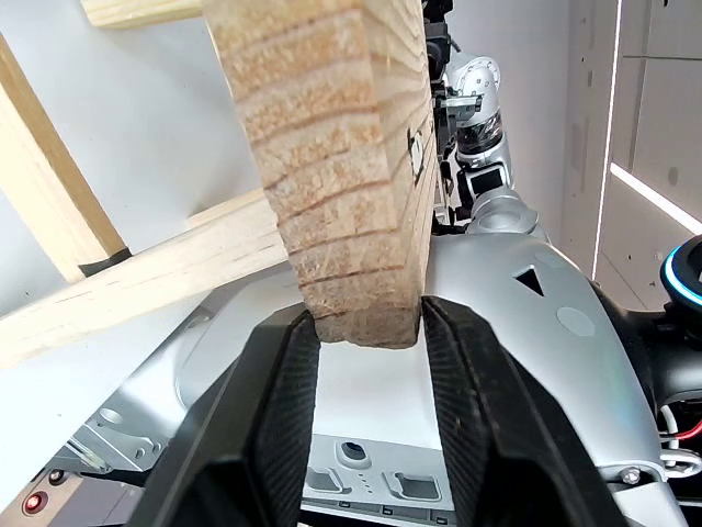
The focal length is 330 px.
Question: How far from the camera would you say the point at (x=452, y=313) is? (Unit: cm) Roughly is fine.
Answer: 8

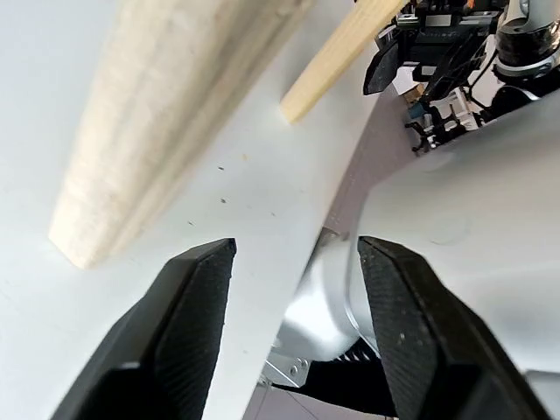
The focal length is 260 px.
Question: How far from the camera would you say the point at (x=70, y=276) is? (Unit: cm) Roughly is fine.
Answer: 11

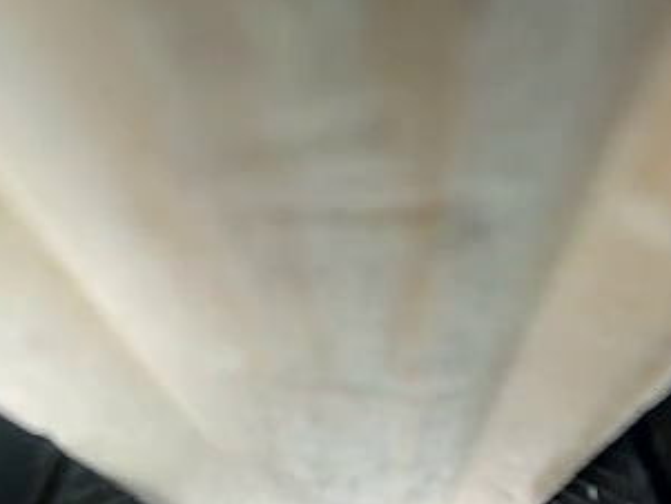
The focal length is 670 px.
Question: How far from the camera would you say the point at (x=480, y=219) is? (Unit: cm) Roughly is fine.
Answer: 5

